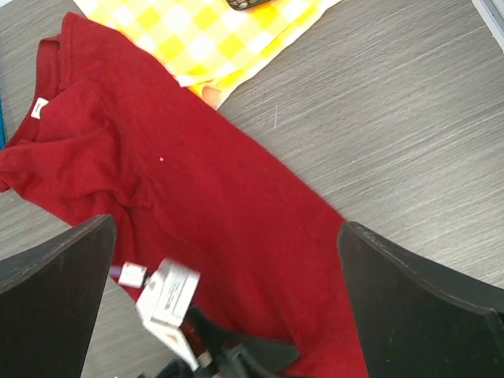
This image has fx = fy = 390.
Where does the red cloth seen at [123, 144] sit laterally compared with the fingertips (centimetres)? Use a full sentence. Centering the tool tip on the red cloth seen at [123, 144] calls for a sideways translation of 12.3 centimetres left.
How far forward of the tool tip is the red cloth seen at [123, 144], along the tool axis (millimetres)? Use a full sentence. The fingertips would come level with the red cloth seen at [123, 144] after a forward move of 242 millimetres.
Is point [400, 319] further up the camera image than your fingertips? No.
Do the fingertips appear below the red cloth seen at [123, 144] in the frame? Yes.
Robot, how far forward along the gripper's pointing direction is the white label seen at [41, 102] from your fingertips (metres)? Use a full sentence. Along where the gripper points, the separation between its tips and the white label seen at [41, 102] is 0.296 metres.
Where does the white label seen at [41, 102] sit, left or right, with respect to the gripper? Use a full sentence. From the hand's current position, the white label seen at [41, 102] is to the left.
